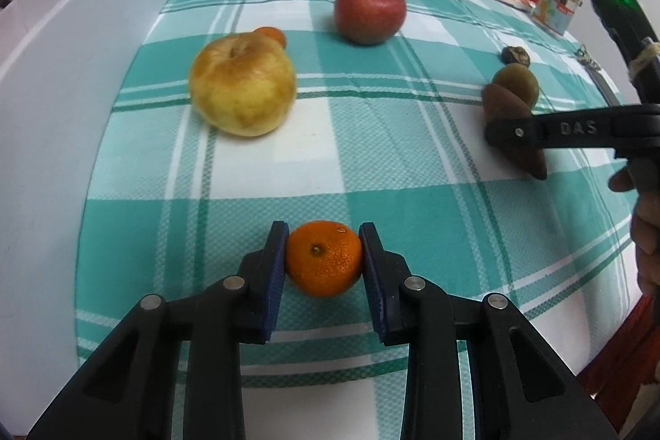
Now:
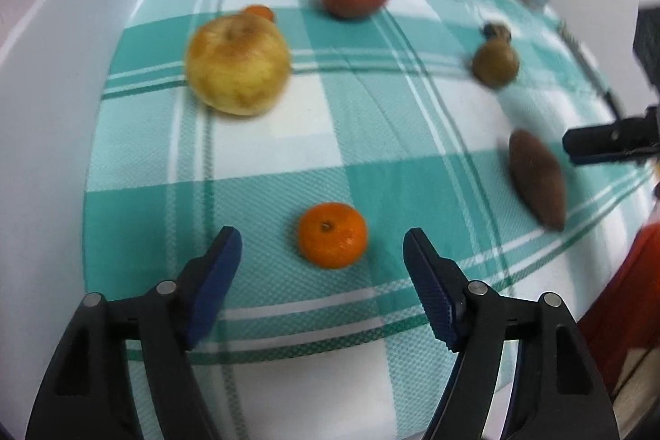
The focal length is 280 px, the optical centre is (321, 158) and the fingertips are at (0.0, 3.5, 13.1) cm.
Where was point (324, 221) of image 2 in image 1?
[315, 244]
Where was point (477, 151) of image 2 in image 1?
[491, 181]
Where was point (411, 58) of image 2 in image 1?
[425, 83]
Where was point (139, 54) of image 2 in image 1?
[152, 70]
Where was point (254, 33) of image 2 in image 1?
[255, 52]
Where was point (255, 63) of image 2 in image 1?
[255, 82]
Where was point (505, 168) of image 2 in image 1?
[520, 200]
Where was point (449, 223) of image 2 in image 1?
[455, 256]
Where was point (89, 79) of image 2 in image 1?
[100, 91]
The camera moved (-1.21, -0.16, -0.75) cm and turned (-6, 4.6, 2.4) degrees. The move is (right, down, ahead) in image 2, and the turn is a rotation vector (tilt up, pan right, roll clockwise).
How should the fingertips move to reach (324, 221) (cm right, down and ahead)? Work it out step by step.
Match in image 1: (315, 244)
Lens distortion: small
With the camera's turn undone = (315, 244) rotated by (6, -4.6, -2.4) degrees = (296, 214)
Disparity in x = 296 - 324 = -28 px
Pixels from centre = 296 - 321 = -25 px
Depth = (focal length * move right - pixels from centre * move ahead) / disparity = (280 * (-1.21) - (-25) * (-0.75)) / (-28) = (-338.8 - 18.75) / (-28) = -357.55 / (-28) = 12.8 cm
Right of the camera = (x - centre x) * depth / focal length = (324 - 321) * 12.8 / 280 = 0.1 cm
Down from the camera = (y - centre y) * depth / focal length = (221 - 158) * 12.8 / 280 = 2.9 cm
Offset = (right, down, depth) - fingertips = (0.1, 2.9, 12.8) - (0.0, 3.5, 13.1) = (0.1, -0.6, -0.3) cm
Is that point where the fingertips would close? yes
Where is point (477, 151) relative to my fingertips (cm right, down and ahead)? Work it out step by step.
Match in image 1: (491, 181)
Lens distortion: too large to triangulate
Estimated depth ≈ 18.7 cm
Right of the camera ≈ 11.7 cm
Down from the camera ≈ -0.5 cm
Offset = (right, down, depth) - fingertips = (11.7, -0.5, 18.7) - (0.0, 3.5, 13.1) = (11.7, -4.0, 5.6) cm
Is that point where the fingertips would close? no
